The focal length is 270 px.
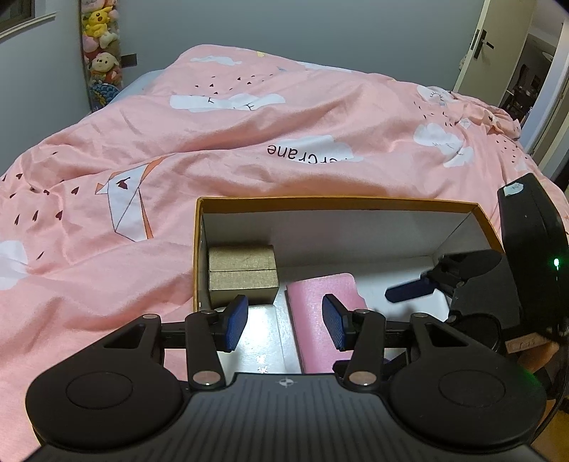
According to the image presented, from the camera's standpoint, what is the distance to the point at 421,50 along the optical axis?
1346 millimetres

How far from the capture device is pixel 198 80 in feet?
1.841

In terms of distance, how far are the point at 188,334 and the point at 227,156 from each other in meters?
0.288

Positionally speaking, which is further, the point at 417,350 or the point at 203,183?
the point at 203,183

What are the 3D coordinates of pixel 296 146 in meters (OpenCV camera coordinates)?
(0.017, -0.144, 0.404)

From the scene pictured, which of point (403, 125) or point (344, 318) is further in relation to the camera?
point (403, 125)

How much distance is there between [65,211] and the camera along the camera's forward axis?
0.243m

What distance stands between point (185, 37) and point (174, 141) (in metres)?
1.553

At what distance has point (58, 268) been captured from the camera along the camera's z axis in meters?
0.207

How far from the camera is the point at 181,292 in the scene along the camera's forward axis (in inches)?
9.31

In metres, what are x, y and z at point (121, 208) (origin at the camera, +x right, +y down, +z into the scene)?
(-0.185, -0.033, 0.259)

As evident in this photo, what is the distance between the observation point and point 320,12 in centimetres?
121.4

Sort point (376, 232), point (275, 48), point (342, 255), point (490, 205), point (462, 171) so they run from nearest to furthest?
point (376, 232) < point (342, 255) < point (490, 205) < point (462, 171) < point (275, 48)

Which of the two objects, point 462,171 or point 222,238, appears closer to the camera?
point 222,238

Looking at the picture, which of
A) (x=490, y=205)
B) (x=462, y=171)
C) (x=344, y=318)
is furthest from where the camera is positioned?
(x=462, y=171)

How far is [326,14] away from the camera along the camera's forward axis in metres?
1.227

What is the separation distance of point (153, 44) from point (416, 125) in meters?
1.712

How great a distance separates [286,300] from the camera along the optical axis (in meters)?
0.266

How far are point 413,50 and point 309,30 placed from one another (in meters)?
0.751

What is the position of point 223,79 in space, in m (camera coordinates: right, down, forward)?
(-0.160, -0.407, 0.585)

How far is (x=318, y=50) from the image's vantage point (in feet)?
4.683

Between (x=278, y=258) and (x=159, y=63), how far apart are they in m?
1.823

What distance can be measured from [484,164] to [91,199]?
84.4 centimetres
